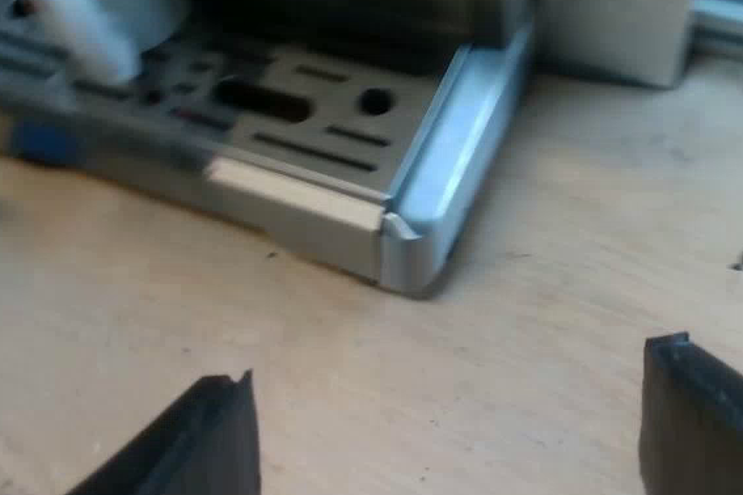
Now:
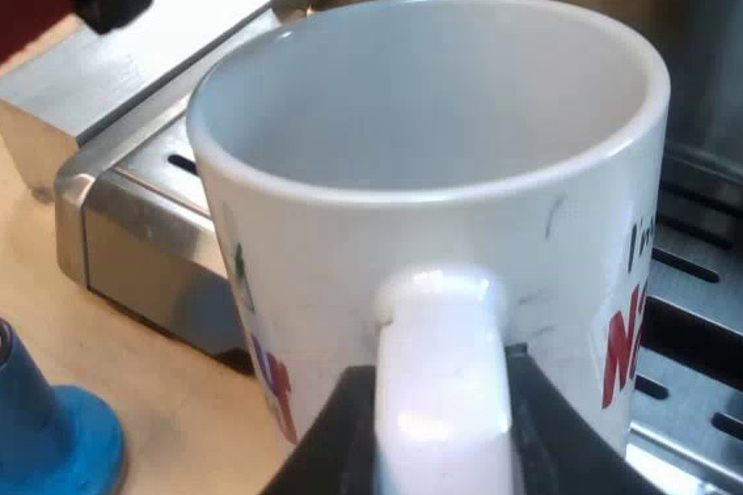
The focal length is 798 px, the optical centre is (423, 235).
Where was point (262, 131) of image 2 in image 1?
out of view
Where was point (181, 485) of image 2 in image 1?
[24, 224]
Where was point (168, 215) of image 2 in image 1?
out of view
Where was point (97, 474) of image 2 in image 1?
out of view
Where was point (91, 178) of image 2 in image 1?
out of view
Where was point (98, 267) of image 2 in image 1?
out of view
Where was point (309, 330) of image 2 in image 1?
out of view
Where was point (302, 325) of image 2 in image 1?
out of view
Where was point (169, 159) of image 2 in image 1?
out of view
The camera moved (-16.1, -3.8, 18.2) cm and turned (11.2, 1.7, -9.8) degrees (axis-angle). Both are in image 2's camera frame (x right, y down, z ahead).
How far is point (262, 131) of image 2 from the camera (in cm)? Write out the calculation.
Same point in image 1: out of view, so can't triangulate
Depth ≈ 16.0 cm
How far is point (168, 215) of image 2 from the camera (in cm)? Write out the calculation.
Same point in image 1: out of view, so can't triangulate
Depth ≈ 25.9 cm
